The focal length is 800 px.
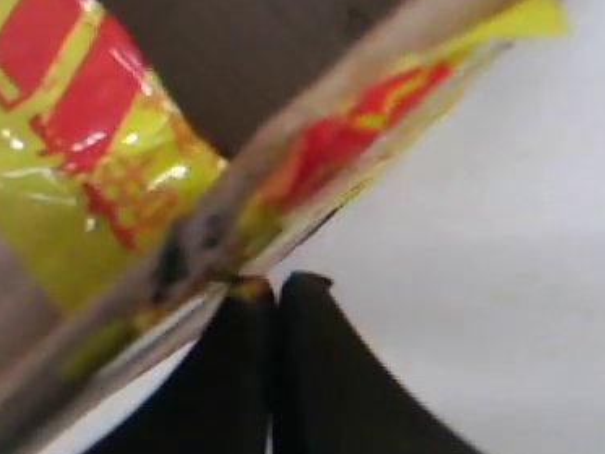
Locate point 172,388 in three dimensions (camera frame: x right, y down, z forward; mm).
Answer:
(-14, 17, 85)

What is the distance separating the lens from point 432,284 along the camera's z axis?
0.920 ft

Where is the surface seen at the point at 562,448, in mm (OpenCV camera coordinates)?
(84, 71, 277)

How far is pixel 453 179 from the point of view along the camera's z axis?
277 millimetres

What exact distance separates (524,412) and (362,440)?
0.22 metres

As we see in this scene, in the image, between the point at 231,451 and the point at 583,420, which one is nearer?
the point at 231,451

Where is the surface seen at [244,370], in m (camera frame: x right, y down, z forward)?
(-0.006, 0.015, 0.089)

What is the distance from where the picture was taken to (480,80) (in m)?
0.27

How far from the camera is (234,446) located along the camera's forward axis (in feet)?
0.24

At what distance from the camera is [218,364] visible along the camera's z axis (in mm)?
90

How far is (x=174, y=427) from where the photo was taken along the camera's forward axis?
76 millimetres

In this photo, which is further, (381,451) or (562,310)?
(562,310)

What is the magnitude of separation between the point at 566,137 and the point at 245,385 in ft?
0.70

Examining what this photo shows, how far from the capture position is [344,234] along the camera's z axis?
284 mm

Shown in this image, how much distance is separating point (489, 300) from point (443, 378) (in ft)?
0.10

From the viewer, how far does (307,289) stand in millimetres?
112

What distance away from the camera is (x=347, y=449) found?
74 mm

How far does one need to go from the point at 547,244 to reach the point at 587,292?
0.02 metres

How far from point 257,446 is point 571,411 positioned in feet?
0.74

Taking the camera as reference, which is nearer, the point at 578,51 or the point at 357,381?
the point at 357,381
